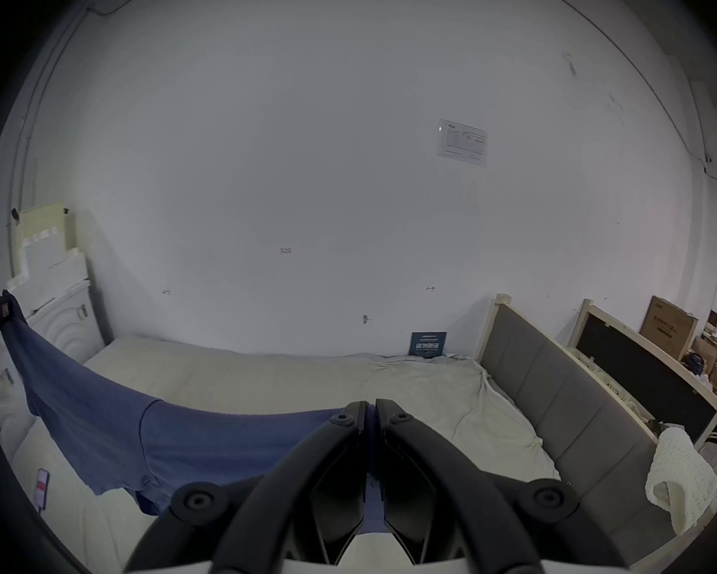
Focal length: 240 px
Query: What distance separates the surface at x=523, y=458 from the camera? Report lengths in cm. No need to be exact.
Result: 48 centimetres
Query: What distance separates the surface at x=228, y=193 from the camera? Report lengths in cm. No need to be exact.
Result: 83 centimetres
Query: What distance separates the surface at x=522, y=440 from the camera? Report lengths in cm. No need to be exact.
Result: 54 centimetres
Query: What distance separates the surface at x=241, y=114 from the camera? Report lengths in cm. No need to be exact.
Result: 73 centimetres
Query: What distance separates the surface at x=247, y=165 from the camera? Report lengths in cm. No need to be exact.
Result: 80 centimetres
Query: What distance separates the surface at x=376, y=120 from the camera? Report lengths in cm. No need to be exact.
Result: 77 centimetres
